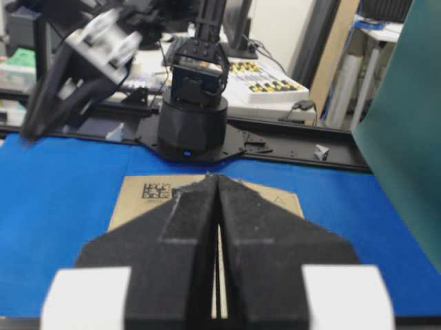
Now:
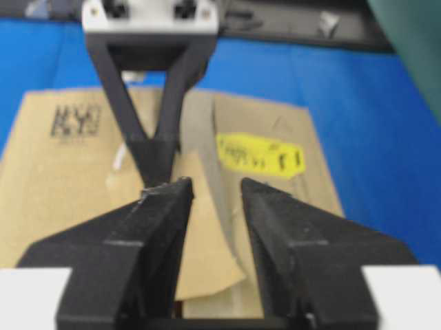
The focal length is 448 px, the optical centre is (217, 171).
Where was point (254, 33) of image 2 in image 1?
[265, 155]
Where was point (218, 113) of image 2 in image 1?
hidden
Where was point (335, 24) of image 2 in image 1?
[327, 151]
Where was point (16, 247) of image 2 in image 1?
hidden
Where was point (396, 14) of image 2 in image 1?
[372, 146]
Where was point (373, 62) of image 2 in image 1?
[355, 179]
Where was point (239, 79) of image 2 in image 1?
hidden
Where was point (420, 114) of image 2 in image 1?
[389, 215]
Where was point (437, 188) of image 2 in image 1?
[397, 263]
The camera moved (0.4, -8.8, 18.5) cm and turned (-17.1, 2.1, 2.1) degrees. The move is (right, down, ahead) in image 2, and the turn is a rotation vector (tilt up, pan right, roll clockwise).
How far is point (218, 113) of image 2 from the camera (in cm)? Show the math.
Match in image 1: hidden, so can't triangulate
Depth by eye ≈ 31.4 cm
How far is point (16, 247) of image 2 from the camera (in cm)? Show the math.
Match in image 1: hidden, so can't triangulate
Depth by eye ≈ 22.3 cm
